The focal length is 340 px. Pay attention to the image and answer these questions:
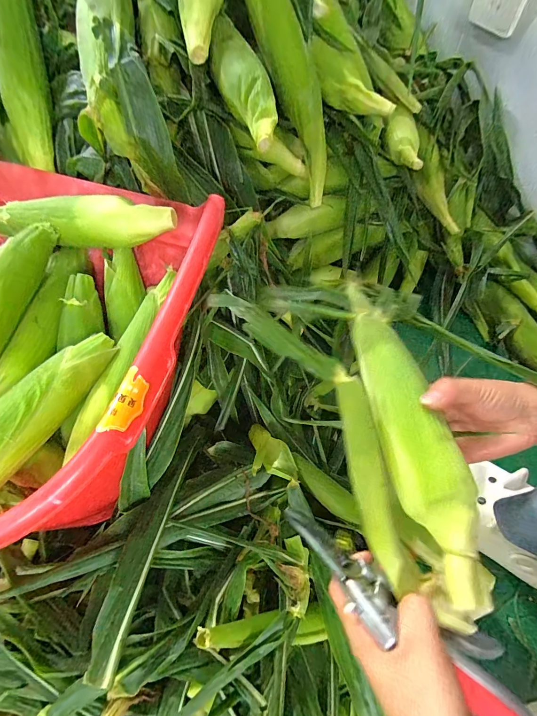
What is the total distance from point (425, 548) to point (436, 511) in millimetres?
46

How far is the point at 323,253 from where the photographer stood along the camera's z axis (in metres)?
0.630

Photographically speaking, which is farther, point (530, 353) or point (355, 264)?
point (355, 264)

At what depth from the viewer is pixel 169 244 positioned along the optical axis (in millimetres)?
437

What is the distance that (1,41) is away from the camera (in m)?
0.427

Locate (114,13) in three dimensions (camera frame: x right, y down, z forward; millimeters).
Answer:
(-161, -353, 385)

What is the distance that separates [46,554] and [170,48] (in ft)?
2.030

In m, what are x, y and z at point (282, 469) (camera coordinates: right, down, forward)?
(0.017, 0.139, 0.395)

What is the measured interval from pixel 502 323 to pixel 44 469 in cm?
69.9

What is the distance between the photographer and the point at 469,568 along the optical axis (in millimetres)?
234

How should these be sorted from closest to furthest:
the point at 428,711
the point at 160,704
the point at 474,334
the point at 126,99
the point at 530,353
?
the point at 428,711 < the point at 160,704 < the point at 126,99 < the point at 530,353 < the point at 474,334

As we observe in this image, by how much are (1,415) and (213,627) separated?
10.67 inches

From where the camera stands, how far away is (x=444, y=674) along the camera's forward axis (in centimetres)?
19.2

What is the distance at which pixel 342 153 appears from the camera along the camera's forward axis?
22.89 inches

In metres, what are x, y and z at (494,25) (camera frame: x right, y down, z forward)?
(0.373, -0.541, 0.613)

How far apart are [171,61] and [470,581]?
23.32 inches

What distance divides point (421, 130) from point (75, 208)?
589 mm

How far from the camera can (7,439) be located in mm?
283

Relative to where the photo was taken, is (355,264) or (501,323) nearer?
(501,323)

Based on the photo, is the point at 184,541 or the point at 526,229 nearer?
the point at 184,541

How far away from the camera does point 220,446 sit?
1.484ft

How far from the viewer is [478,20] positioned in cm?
62.0

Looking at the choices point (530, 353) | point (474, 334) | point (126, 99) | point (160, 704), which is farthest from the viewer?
point (474, 334)
